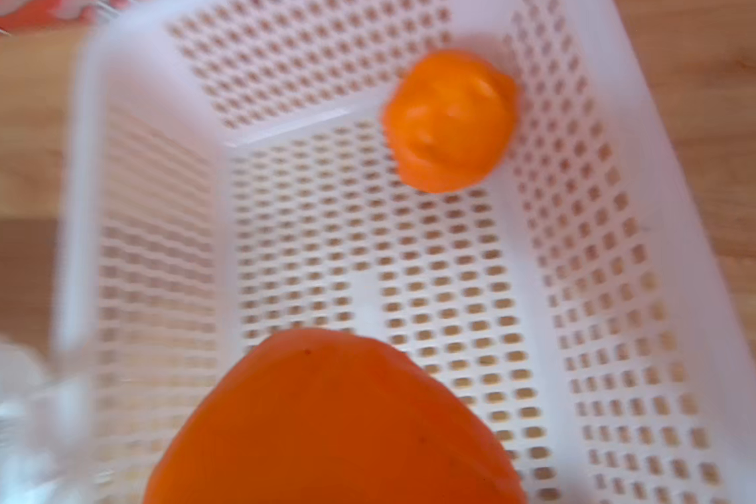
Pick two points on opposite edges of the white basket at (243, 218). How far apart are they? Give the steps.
True size ≈ 27.8 cm
Edge pixels: (60, 273), (721, 282)
Size in the image = √((721 - 60)² + (282 - 273)²) = 661 px
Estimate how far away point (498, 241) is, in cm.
27.2
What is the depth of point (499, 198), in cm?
27.8
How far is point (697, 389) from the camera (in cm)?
15.0
